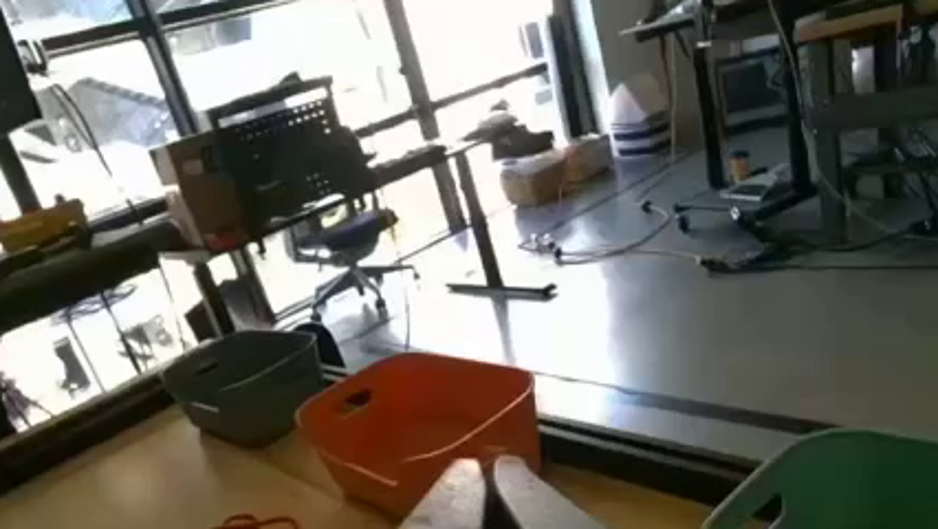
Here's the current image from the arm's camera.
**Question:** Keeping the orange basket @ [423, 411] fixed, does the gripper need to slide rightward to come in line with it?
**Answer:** no

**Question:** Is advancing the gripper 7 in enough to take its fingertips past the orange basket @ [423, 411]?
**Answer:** no

